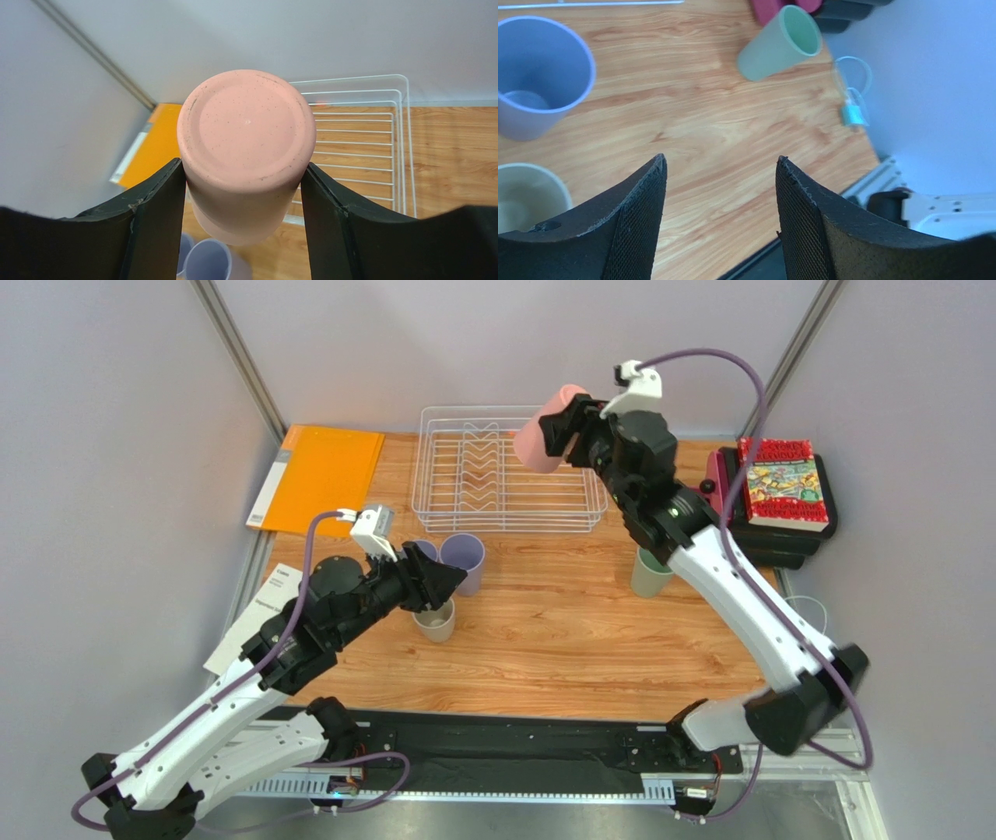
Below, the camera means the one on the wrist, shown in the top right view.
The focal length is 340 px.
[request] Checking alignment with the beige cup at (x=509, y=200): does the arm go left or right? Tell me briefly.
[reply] Should be left.
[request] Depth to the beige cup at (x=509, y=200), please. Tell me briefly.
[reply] It's roughly 335 mm from the lens.
